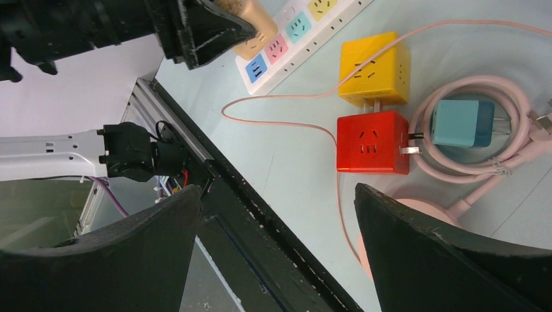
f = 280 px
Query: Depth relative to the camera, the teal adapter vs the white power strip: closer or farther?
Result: Closer
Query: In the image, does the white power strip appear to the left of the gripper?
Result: No
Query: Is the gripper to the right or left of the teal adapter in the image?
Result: Left
